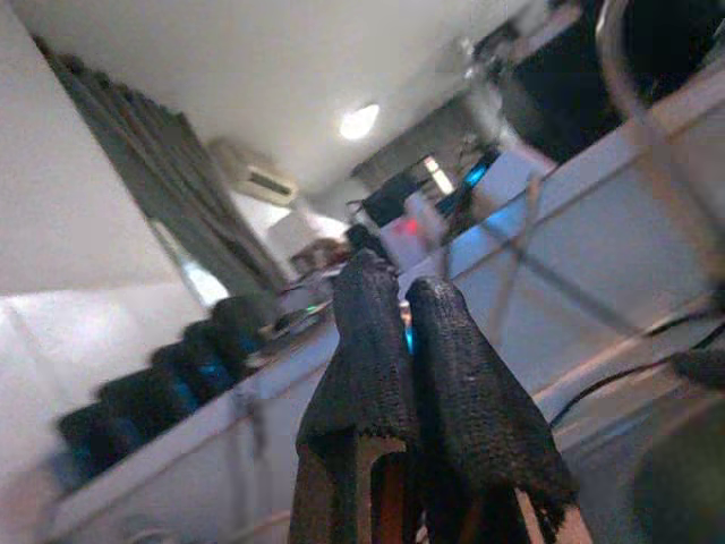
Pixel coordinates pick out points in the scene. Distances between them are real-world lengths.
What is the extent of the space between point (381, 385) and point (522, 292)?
47.0 cm

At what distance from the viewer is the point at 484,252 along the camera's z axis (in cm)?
49.8

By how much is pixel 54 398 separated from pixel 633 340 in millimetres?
875

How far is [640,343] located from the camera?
1.599ft

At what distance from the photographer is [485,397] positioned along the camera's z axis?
63 mm

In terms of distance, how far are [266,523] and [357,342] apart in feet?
1.93

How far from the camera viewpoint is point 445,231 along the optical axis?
50.5 cm

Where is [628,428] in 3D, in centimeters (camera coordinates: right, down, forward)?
(24.3, 13.7, 42.3)

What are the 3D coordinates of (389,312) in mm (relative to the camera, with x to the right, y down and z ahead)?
(4, 6, 80)

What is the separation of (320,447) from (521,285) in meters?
0.47

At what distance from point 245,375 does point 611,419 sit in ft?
1.36

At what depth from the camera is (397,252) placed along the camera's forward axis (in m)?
0.56

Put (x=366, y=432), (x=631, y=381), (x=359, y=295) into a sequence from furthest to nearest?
(x=631, y=381) → (x=359, y=295) → (x=366, y=432)

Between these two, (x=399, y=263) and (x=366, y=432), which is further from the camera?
(x=399, y=263)

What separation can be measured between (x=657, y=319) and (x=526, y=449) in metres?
0.51

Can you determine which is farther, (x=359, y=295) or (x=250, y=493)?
(x=250, y=493)

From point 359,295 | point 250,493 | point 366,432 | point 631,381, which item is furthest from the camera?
point 250,493

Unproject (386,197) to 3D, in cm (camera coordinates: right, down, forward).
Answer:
(2.7, -9.8, 55.5)

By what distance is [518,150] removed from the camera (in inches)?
18.86

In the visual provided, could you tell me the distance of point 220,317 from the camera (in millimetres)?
627

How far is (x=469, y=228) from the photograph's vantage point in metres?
0.50

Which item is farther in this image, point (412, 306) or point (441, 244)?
point (441, 244)

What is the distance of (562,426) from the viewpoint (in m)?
0.48
